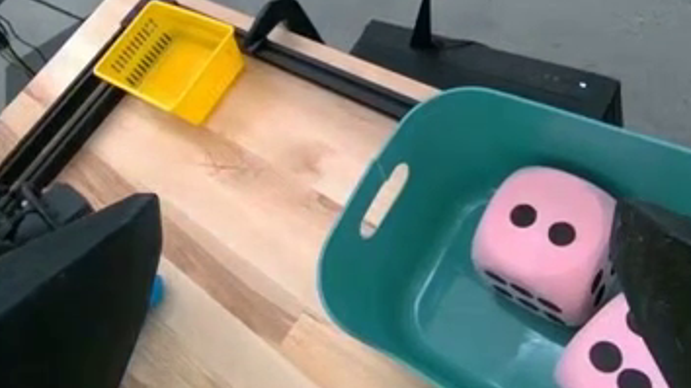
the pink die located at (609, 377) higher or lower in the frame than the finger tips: Lower.
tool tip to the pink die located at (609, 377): 12.1 inches.
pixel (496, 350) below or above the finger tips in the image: Below.
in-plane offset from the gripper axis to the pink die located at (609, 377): Right: 5.7 inches, down: 8.0 inches.
